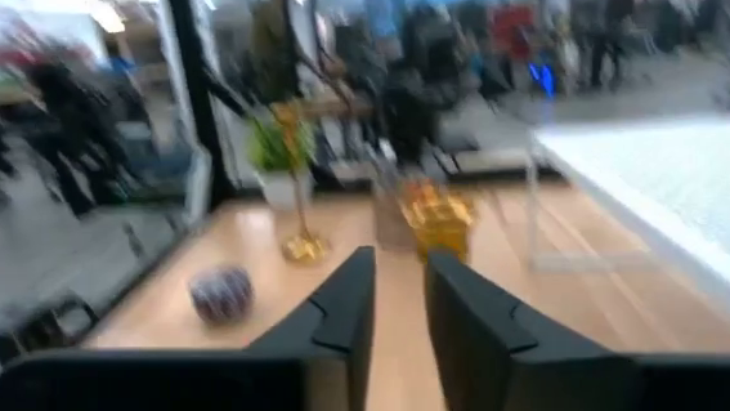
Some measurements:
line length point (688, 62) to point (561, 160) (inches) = 203
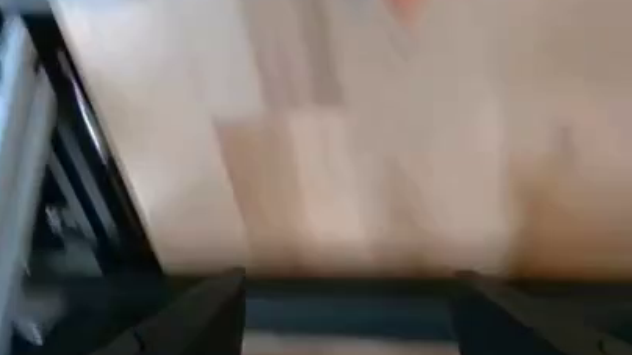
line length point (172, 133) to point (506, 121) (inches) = 4
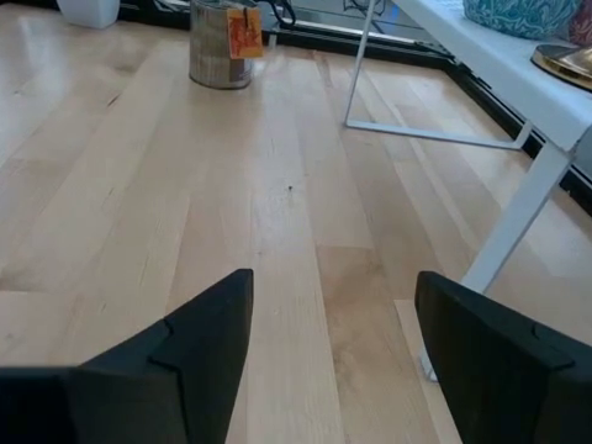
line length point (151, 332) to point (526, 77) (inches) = 6
